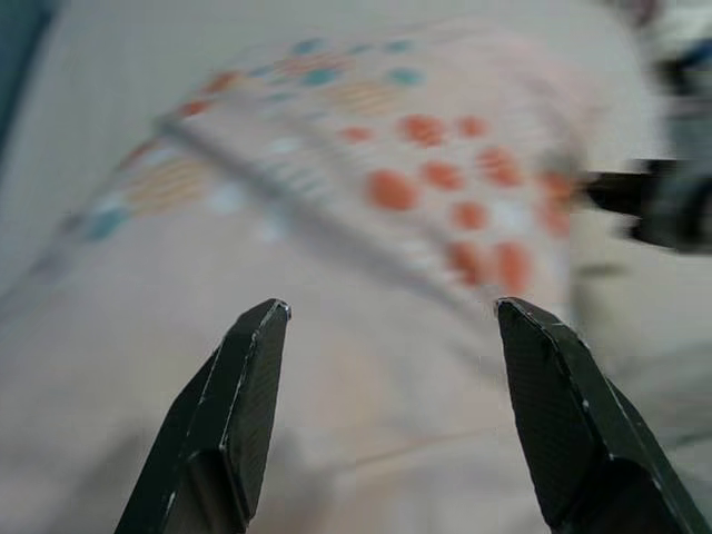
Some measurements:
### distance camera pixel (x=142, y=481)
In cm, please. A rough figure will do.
around 6 centimeters

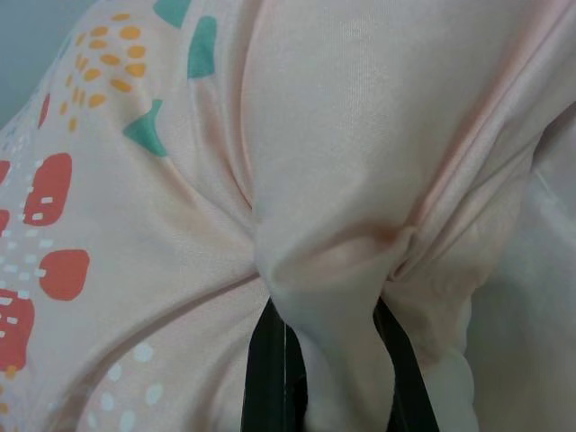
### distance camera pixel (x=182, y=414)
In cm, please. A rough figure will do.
around 10 centimeters

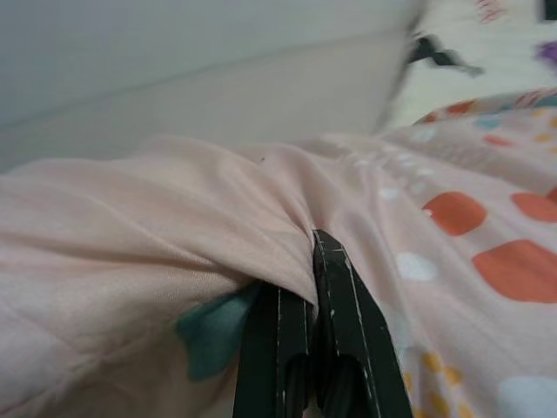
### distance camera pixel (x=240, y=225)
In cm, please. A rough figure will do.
around 9 centimeters

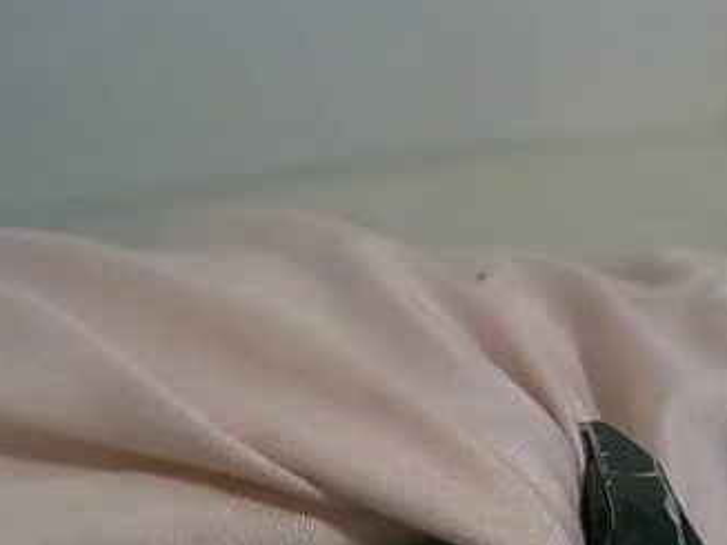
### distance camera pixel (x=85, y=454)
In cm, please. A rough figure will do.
around 9 centimeters

